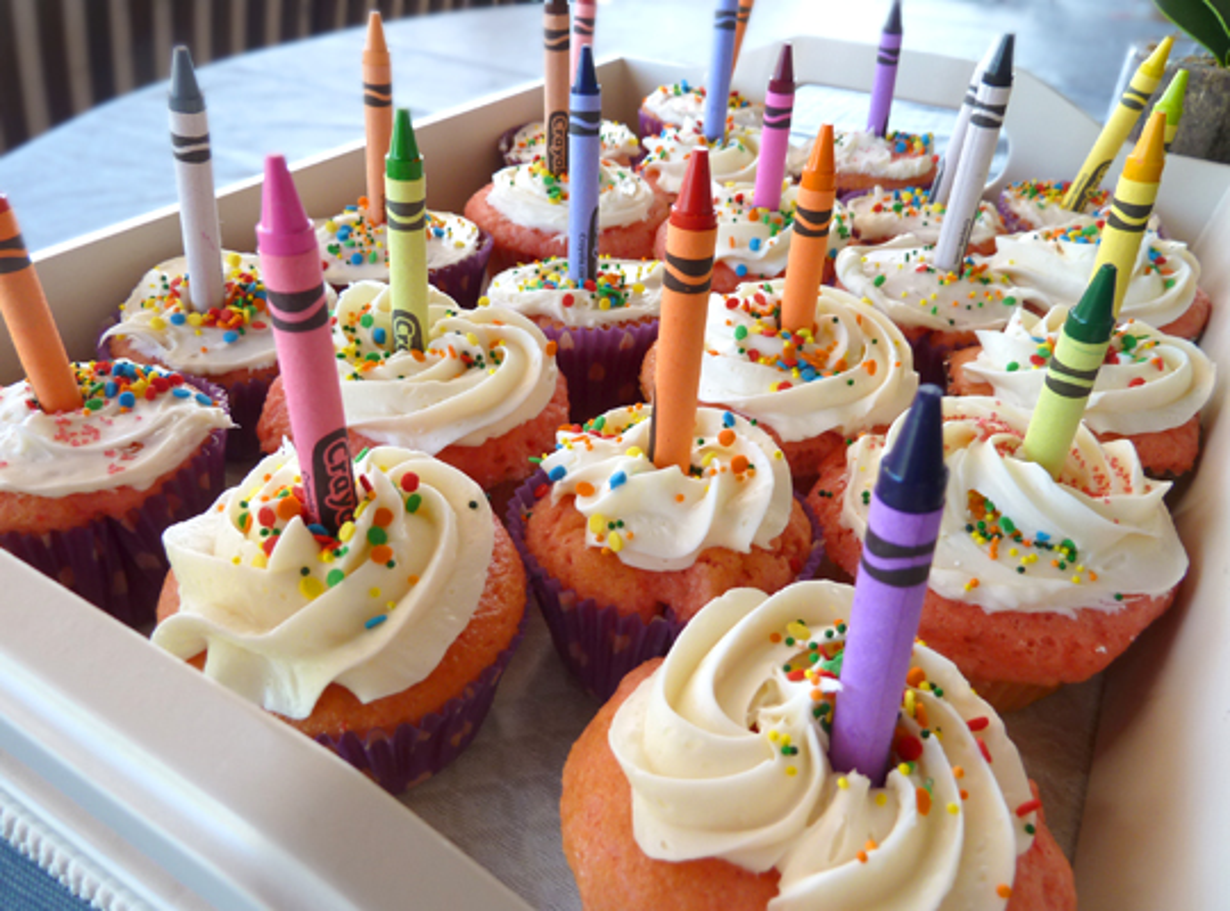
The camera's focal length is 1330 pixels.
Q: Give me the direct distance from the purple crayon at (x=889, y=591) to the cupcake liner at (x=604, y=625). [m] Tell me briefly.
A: Straight-line distance, the purple crayon at (x=889, y=591) to the cupcake liner at (x=604, y=625): 0.084 meters.
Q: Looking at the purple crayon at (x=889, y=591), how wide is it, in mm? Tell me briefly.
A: The physical width of the purple crayon at (x=889, y=591) comes out to 9 millimeters.
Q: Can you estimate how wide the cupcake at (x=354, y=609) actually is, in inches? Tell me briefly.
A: From the image, the width of the cupcake at (x=354, y=609) is estimated at 2.2 inches.
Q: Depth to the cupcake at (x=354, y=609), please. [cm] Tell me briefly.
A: The estimated depth of the cupcake at (x=354, y=609) from the camera is 21.3 centimeters.
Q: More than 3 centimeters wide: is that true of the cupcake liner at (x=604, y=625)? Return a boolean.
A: true
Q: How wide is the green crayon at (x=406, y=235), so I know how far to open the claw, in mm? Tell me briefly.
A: The estimated width of the green crayon at (x=406, y=235) is 7 millimeters.
